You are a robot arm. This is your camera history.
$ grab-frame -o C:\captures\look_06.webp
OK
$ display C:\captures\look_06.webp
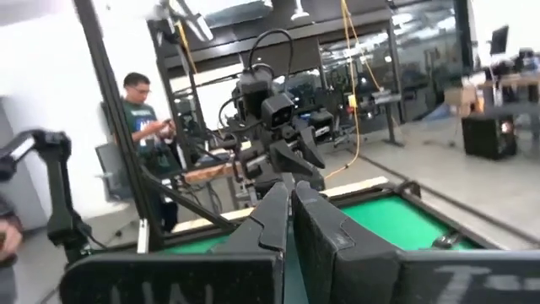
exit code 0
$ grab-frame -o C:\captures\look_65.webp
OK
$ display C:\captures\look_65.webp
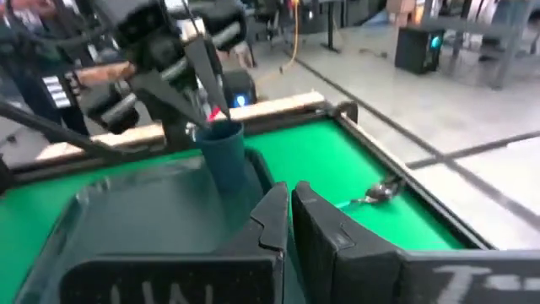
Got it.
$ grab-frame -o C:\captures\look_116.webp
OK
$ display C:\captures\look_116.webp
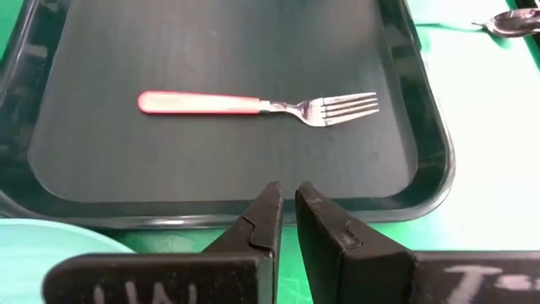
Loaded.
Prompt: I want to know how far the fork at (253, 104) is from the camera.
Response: 0.23 m.

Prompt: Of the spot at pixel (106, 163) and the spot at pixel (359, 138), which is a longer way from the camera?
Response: The spot at pixel (359, 138).

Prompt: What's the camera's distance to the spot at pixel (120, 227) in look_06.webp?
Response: 3.47 m.

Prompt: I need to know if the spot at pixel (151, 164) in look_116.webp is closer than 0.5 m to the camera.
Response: Yes.

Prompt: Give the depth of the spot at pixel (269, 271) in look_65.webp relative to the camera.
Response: 0.04 m.

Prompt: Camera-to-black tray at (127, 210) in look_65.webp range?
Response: 0.48 m.

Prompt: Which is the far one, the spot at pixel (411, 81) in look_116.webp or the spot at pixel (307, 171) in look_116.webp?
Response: The spot at pixel (411, 81) in look_116.webp.

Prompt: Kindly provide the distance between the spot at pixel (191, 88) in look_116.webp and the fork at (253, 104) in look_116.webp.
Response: 0.06 m.

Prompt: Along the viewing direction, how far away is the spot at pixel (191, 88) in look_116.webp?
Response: 0.24 m.

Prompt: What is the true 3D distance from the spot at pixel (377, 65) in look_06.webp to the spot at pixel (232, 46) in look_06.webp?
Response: 2.68 m.

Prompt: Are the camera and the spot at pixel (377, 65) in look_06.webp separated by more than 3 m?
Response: Yes.

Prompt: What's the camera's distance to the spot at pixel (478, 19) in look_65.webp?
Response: 3.04 m.

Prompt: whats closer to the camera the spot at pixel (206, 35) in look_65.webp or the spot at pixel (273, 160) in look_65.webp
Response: The spot at pixel (206, 35) in look_65.webp.

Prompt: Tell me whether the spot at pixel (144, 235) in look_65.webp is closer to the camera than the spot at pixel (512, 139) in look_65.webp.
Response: Yes.

